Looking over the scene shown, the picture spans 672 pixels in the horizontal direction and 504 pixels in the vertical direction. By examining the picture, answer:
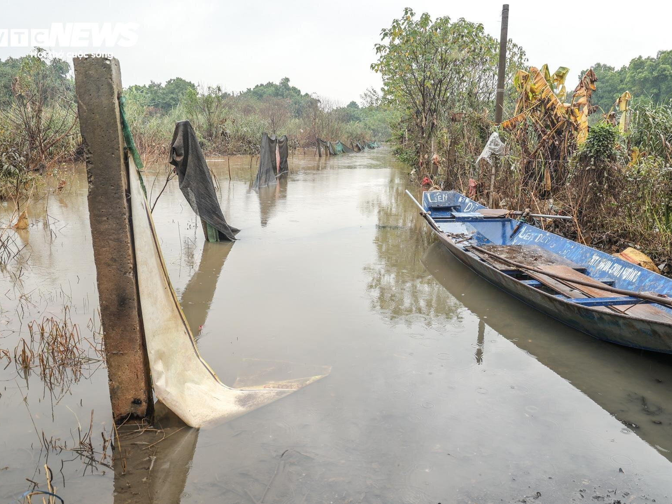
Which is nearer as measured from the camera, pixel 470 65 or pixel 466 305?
pixel 466 305

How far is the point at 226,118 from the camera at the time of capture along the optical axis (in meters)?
25.3

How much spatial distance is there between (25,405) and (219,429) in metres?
1.42

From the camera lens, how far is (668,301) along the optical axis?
3846 millimetres

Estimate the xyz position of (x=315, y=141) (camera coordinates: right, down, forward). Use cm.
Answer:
(-137, -758, 3413)

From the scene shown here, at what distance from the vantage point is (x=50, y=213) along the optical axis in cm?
989

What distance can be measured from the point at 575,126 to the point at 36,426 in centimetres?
898

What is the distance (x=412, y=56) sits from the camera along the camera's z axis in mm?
13882

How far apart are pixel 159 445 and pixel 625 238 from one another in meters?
6.43

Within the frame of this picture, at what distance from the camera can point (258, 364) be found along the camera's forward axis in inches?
167

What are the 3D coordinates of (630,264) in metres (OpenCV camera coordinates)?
(3.01, 0.13, 5.02)

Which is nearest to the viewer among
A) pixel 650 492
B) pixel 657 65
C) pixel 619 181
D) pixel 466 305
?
pixel 650 492

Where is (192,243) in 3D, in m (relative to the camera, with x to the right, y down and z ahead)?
(-2.38, -0.14, 8.27)

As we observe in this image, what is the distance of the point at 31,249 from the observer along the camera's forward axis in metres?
7.29

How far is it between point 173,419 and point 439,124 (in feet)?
44.0

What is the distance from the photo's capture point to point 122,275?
290 centimetres

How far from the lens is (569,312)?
14.7 feet

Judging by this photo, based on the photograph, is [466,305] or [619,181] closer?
[466,305]

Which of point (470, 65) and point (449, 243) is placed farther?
point (470, 65)

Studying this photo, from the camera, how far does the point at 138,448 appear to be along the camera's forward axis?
3042mm

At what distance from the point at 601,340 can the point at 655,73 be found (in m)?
50.1

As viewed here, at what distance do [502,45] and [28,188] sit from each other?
10.6 m

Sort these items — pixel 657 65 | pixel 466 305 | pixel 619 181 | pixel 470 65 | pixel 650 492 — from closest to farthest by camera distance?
pixel 650 492 < pixel 466 305 < pixel 619 181 < pixel 470 65 < pixel 657 65
